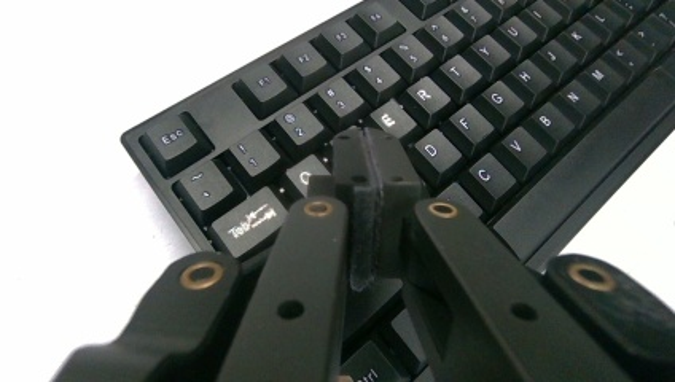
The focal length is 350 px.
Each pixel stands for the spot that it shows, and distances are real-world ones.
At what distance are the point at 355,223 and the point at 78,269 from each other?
10.1cm

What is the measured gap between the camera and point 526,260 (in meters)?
0.12

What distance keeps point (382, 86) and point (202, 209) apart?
78mm

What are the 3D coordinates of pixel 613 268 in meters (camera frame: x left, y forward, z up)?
(-0.051, 0.064, -0.014)

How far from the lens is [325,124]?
0.418ft

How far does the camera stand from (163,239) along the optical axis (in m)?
0.12

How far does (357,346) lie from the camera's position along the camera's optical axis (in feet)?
0.33

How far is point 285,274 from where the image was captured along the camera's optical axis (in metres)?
0.06

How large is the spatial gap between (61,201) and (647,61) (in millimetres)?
246

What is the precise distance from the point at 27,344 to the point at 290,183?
9.6cm

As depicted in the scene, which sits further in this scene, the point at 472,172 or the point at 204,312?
the point at 472,172

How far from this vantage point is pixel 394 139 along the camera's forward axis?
0.10m

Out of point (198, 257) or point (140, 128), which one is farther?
point (140, 128)

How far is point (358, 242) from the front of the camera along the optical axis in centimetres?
8.7

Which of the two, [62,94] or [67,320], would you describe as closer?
[67,320]

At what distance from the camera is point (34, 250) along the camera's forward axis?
0.389ft

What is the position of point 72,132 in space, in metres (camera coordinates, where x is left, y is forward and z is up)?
(0.104, 0.135, 0.023)

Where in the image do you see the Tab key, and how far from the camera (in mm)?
[250,225], 108 mm
